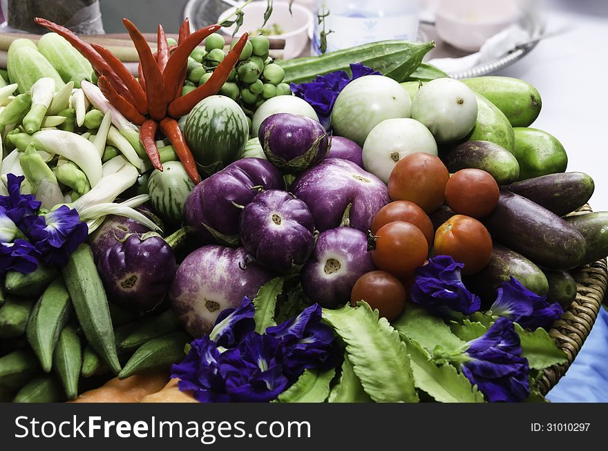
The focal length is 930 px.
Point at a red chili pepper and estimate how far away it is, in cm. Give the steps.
Location: (149, 73)
Endpoints: (127, 18), (162, 117)
Size in the image = √((162 - 127)² + (117 - 18)²) = 105 px
True size ≈ 8.0 cm
Depth = focal length × true size / size in the image = 930 × 8.0 / 105 = 70.9 cm
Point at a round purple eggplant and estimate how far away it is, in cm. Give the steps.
Location: (213, 285)
Endpoints: (175, 313), (252, 257)
Size in the image = √((252 - 175)² + (313 - 257)²) = 95 px
True size ≈ 6.5 cm
Depth = focal length × true size / size in the image = 930 × 6.5 / 95 = 63.6 cm
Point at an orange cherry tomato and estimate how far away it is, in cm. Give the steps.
Location: (464, 242)
Endpoints: (443, 224), (488, 262)
Size in the image = √((488 - 443)² + (262 - 224)²) = 59 px
True size ≈ 4.0 cm
Depth = focal length × true size / size in the image = 930 × 4.0 / 59 = 63.1 cm
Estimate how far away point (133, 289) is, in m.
0.631
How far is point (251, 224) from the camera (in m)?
0.621
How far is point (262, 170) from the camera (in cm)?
67.0
